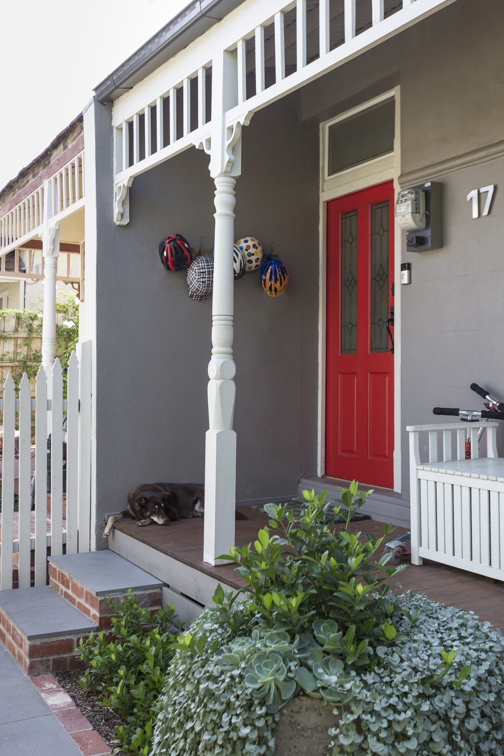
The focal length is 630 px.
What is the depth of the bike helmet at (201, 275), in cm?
511.3
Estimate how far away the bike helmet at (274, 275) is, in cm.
544.9
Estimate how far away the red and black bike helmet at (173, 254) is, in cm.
504.7
